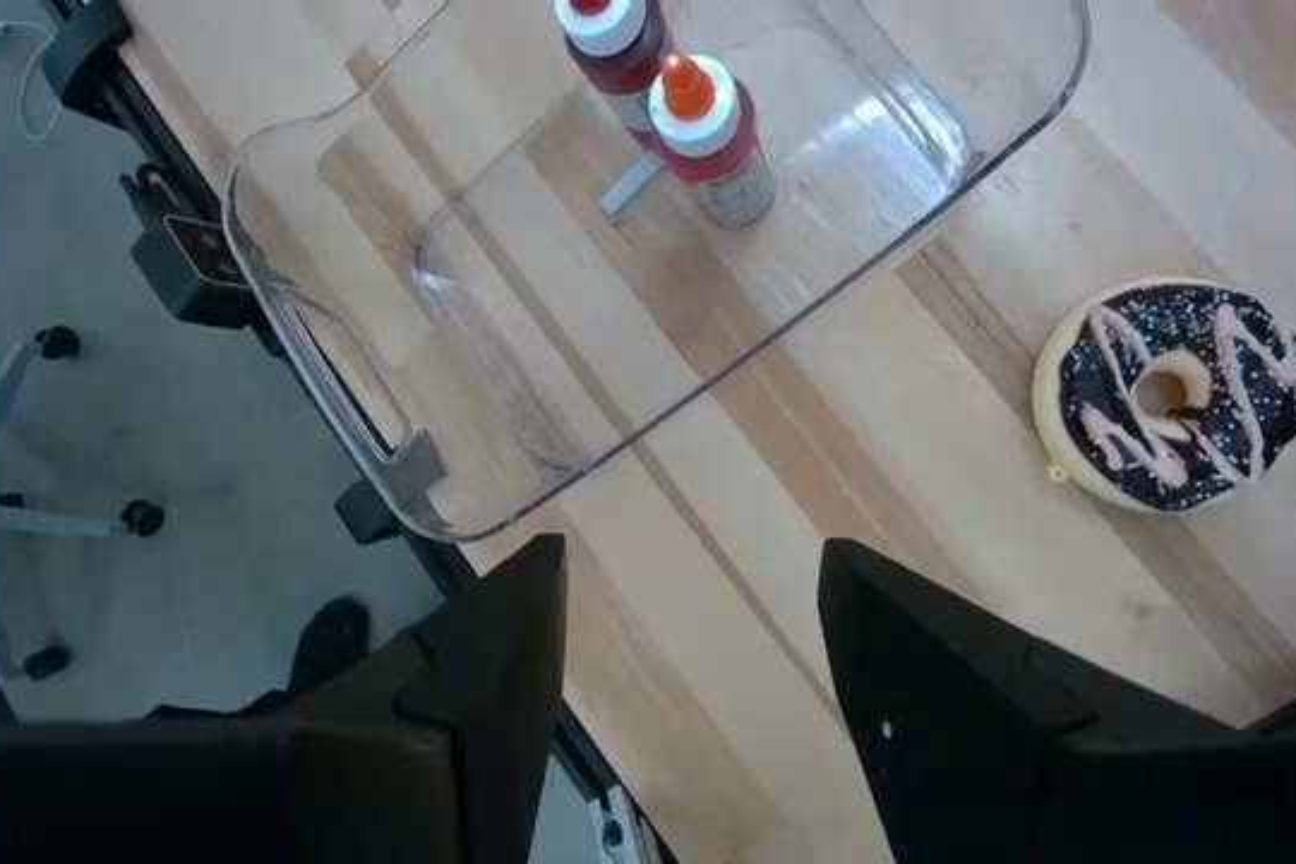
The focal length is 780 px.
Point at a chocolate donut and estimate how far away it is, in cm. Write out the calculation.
Pixel: (1179, 327)
Opposite edges: (1173, 279), (1173, 510)
Span in the image = 510 − 279 = 231 px
True span ≈ 8.0 cm
Depth = focal length × true span / span in the image = 780 × 8.0 / 231 = 27.0 cm
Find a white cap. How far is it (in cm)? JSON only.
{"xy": [603, 37], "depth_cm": 25.1}
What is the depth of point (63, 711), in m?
1.568
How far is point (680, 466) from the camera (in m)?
0.347
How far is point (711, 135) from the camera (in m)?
0.240
